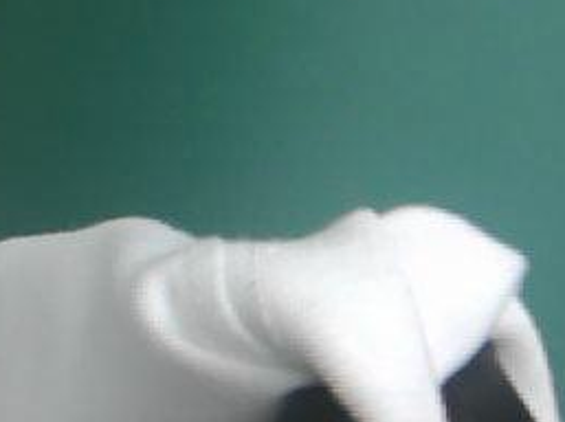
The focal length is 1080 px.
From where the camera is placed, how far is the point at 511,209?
44.4 cm

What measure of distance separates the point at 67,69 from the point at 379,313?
387mm

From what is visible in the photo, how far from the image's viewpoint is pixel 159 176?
0.451 meters

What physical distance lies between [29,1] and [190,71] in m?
0.079

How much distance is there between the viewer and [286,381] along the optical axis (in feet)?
0.382

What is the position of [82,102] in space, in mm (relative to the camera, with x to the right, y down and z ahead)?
(-83, -46, 465)

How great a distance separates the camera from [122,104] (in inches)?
18.28

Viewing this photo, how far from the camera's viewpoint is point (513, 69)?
1.550ft

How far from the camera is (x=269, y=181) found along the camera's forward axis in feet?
1.476

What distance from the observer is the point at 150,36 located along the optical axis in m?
0.478

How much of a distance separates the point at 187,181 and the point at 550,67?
0.168 meters

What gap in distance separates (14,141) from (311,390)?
0.372m

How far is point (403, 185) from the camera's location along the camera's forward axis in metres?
0.449

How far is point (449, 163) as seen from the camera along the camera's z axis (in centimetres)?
45.3

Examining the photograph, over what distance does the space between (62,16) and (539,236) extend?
0.227 m

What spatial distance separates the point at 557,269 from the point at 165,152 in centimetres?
16.7

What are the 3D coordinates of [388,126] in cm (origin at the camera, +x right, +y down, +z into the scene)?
(4.5, -3.6, 46.0)

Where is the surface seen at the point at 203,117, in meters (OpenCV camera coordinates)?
(-0.033, -0.040, 0.462)
